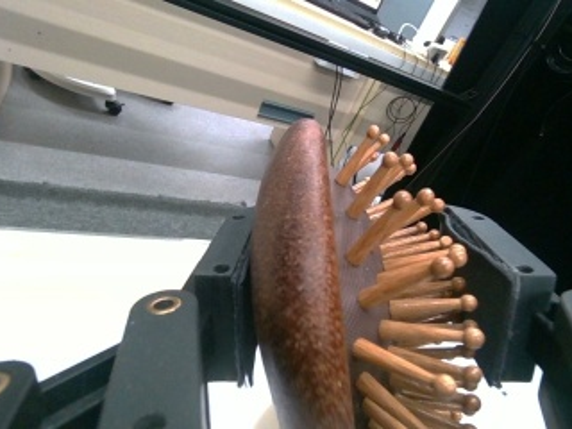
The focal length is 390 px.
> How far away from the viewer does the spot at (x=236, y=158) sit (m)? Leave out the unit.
1.83
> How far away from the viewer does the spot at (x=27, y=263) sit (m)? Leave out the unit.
0.30
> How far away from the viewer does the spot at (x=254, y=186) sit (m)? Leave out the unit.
1.70
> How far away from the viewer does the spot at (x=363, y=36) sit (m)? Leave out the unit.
1.30
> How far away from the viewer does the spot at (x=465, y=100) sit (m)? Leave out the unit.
1.19
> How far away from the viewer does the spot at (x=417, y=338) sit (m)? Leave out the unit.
0.09
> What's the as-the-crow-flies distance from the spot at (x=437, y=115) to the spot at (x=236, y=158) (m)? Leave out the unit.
0.94
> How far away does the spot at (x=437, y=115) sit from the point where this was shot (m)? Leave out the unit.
1.21
